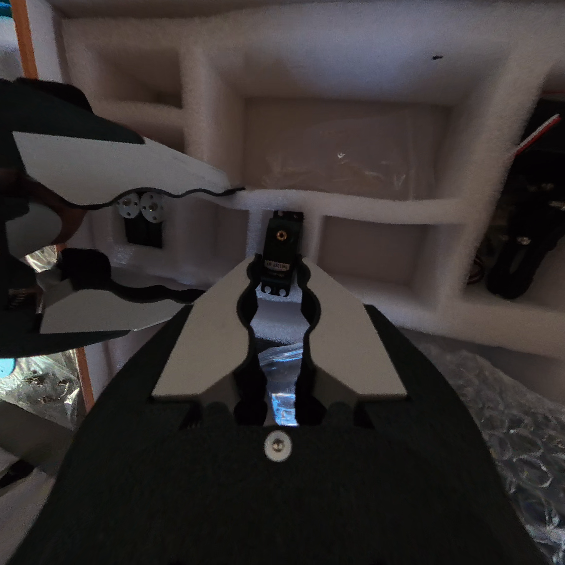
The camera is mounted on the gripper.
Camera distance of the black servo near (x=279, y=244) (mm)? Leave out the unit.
138
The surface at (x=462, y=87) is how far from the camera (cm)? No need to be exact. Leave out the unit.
13
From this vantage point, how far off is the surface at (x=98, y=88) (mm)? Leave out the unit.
142
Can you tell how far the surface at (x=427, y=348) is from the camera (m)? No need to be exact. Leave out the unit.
0.14
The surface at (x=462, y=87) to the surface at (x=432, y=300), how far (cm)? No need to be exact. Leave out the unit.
12
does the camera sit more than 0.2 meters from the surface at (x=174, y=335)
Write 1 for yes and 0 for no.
0
